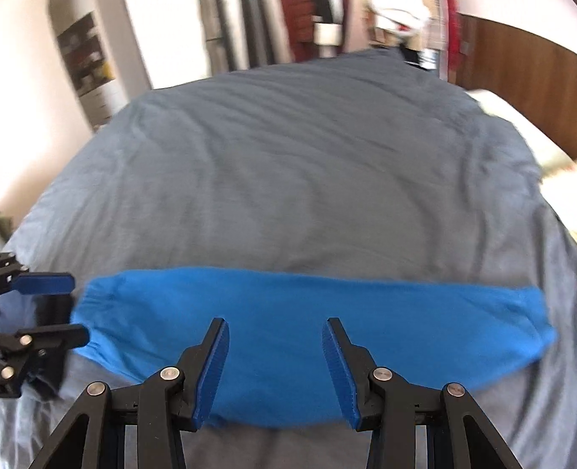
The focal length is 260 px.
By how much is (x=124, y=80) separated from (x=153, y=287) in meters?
3.354

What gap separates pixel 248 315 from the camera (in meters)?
0.277

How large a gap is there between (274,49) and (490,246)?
5.093 feet

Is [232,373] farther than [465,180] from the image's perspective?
No

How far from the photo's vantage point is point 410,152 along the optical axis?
48.3cm

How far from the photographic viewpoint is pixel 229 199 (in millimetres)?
428

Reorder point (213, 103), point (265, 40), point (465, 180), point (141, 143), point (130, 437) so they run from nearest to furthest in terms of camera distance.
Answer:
point (130, 437) < point (465, 180) < point (141, 143) < point (213, 103) < point (265, 40)

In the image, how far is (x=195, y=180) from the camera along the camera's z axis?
478 millimetres

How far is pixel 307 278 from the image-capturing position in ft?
0.998

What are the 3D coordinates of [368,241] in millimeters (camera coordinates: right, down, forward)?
(108, 8, 343)

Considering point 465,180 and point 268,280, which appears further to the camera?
point 465,180

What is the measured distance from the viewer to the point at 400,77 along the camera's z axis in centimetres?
80.0

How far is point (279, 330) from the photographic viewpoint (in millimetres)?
264

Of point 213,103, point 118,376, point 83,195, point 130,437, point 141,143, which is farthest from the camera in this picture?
point 213,103

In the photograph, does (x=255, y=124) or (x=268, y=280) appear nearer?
(x=268, y=280)

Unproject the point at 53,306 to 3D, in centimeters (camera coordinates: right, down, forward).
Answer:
(-36.1, 10.3, 26.8)

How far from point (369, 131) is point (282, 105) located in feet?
0.940

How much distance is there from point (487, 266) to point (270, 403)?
12.76 inches

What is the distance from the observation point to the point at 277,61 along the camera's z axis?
1.345 metres

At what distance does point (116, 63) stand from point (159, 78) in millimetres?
1547

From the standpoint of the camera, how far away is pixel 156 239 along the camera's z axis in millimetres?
382

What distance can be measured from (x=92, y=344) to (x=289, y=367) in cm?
25.4

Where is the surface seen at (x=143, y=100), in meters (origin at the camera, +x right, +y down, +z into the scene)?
(-0.735, -0.713, 1.075)
